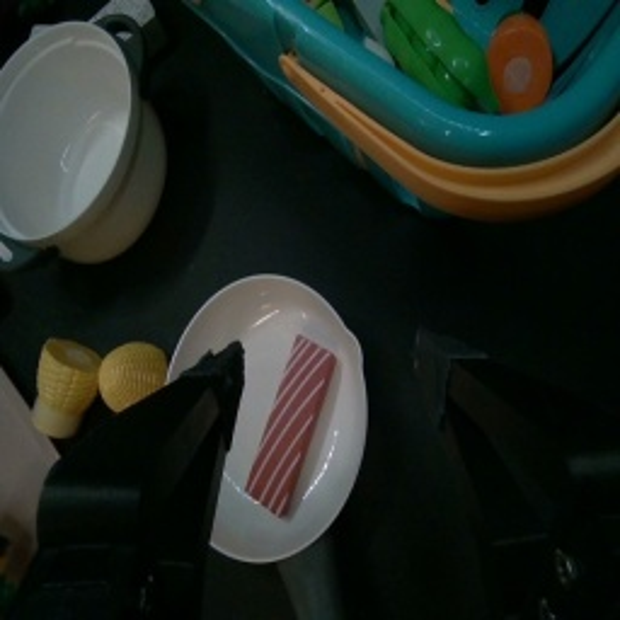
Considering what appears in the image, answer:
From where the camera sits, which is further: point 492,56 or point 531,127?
point 492,56

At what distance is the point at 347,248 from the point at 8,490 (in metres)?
0.236

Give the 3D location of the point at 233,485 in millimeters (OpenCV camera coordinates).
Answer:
(-41, 69, 198)

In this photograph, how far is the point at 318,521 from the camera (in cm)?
17.6

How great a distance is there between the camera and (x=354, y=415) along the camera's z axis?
0.619 feet

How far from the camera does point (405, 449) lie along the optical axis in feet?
0.628

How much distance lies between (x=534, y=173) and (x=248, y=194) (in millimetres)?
173

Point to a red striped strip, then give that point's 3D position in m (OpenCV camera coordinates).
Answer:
[296,425], at (-0.008, 0.045, 0.194)

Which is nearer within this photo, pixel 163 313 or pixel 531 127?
pixel 531 127

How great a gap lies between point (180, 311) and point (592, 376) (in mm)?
223

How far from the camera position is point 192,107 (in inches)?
10.45

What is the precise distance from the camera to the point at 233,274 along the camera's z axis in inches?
9.12

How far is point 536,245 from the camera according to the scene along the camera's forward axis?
198 millimetres

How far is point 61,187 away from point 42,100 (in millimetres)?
44

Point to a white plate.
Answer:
[231, 340]

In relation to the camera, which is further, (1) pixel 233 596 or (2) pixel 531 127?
(1) pixel 233 596

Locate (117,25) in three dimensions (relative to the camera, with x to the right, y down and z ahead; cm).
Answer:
(-12.5, -13.7, 24.2)

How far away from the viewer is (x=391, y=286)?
8.24 inches

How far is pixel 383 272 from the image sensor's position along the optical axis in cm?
21.2
